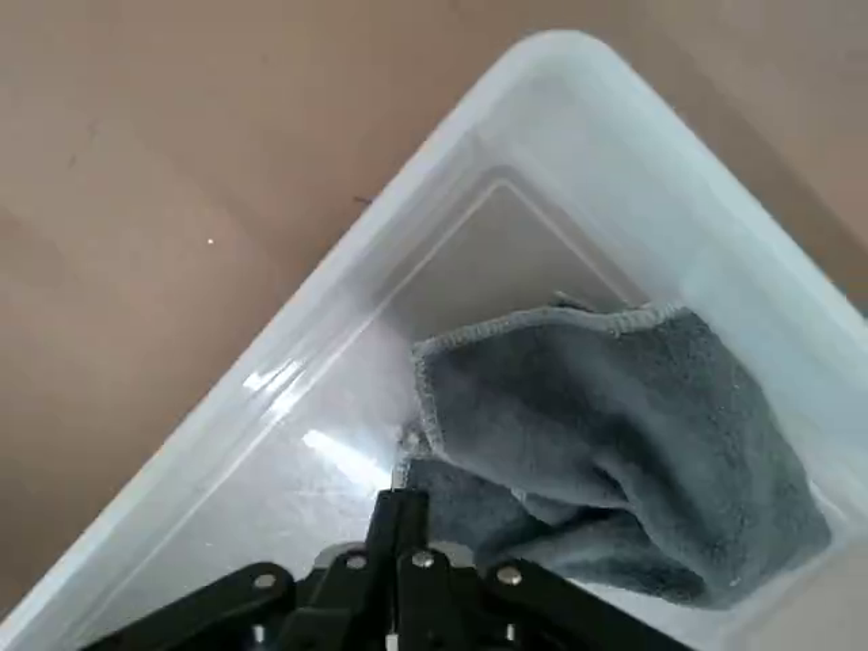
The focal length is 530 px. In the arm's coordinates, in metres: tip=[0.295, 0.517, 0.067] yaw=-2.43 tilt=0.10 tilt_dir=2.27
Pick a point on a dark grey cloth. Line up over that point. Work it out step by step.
Dark grey cloth: pixel (610, 448)
Going straight down, the gripper lands at: (414, 438)
Offset right in the picture ~ 0.068 m
Offset up in the picture ~ 0.007 m
Picture right, in the arm's axes = (cos(yaw), sin(yaw)) = (cos(-2.43), sin(-2.43)) = (-0.757, -0.653)
Picture up, in the arm's axes = (-sin(yaw), cos(yaw)) = (0.653, -0.757)
Move = offset right * picture right + offset up * picture up = 0.068 * (-0.757, -0.653) + 0.007 * (0.653, -0.757) = (-0.047, -0.050) m
New position = tip + move = (0.295, 0.517) + (-0.047, -0.050) = (0.248, 0.467) m
Distance to move = sqrt((-0.047)**2 + (-0.050)**2) = 0.069 m
Lined up before the move (within 0.02 m)? 0.069 >= 0.02, so no
